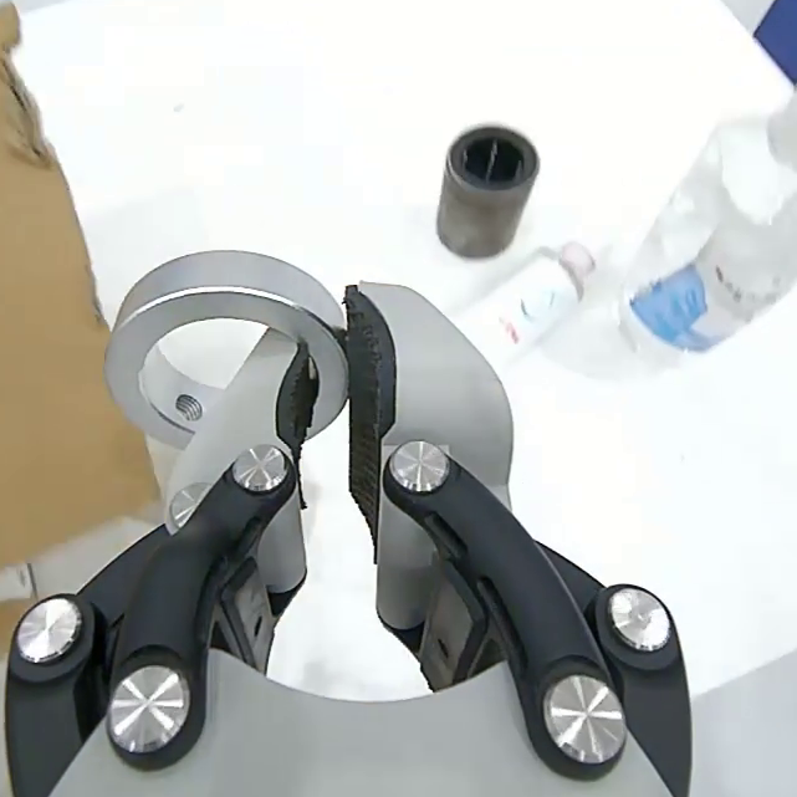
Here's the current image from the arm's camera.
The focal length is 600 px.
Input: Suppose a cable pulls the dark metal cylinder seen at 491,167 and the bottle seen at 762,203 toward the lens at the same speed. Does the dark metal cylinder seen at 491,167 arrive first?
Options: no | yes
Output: no
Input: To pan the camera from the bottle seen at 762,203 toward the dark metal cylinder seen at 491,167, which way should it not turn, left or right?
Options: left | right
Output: right
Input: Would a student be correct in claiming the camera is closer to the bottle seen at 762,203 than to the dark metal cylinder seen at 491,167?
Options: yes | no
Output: yes
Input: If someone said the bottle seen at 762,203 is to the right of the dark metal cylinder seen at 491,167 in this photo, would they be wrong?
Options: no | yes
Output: no
